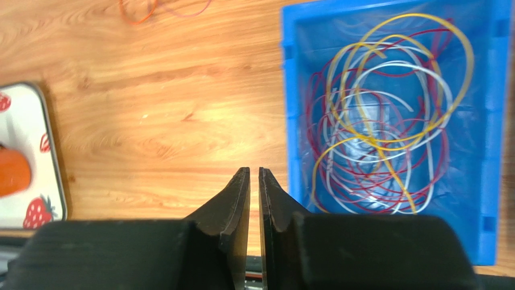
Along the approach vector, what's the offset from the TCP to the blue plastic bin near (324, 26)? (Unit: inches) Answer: 5
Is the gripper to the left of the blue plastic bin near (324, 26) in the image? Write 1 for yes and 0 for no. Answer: 1
